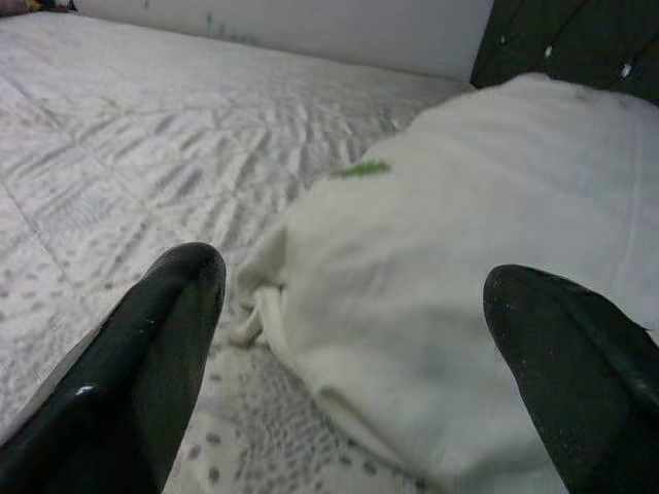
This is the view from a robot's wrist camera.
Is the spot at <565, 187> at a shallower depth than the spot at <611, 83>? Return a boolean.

true

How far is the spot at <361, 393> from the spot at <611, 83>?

Between the spot at <361, 393> and the spot at <611, 83>, the distance is 74.9 cm.

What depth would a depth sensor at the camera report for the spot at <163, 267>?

From the viewpoint of this photo, the spot at <163, 267> is 8.4 cm away.

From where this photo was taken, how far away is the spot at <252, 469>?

Looking through the camera, the spot at <252, 469> is about 22.2 cm away.

